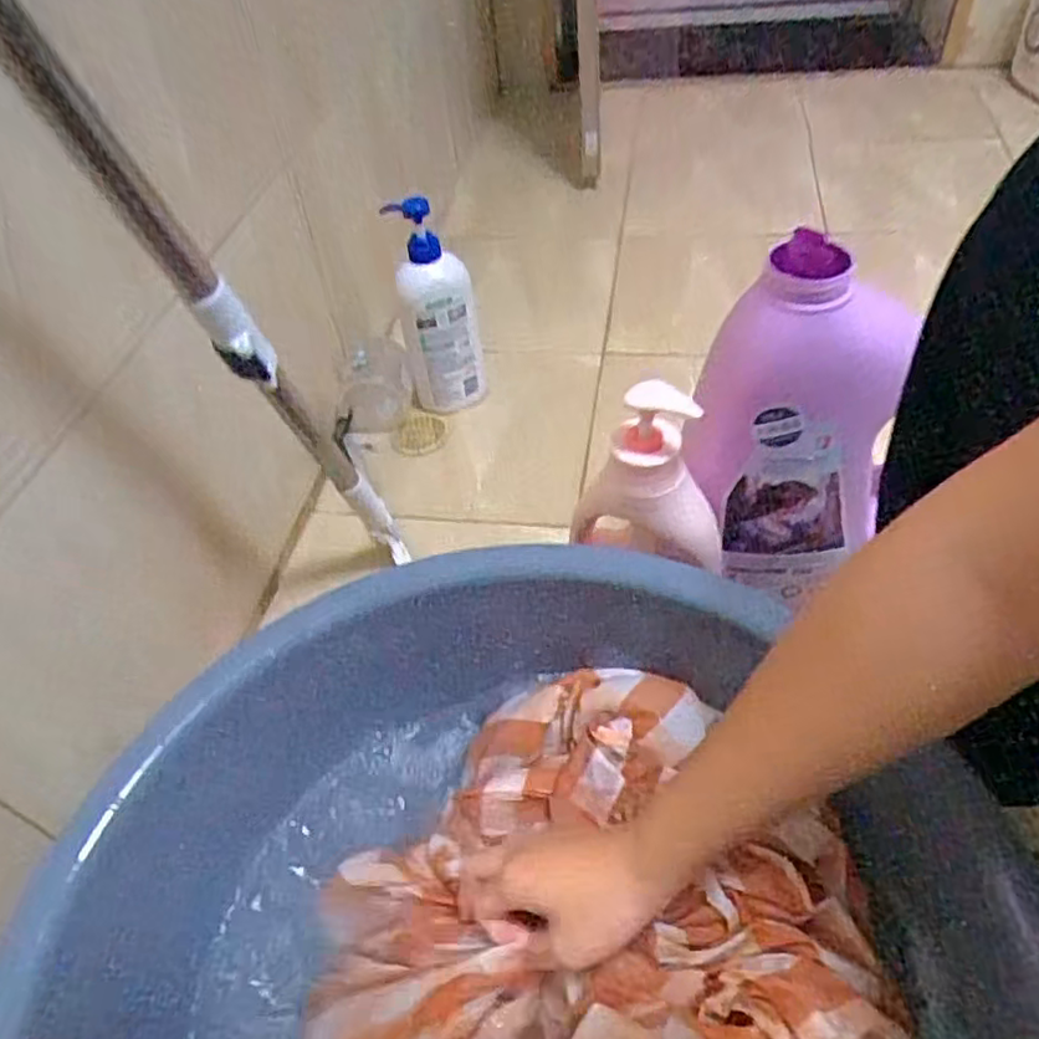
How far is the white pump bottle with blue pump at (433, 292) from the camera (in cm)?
86.3
